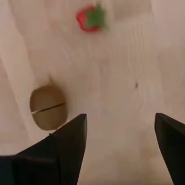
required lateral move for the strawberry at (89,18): left
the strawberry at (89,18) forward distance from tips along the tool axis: 12.8 centimetres
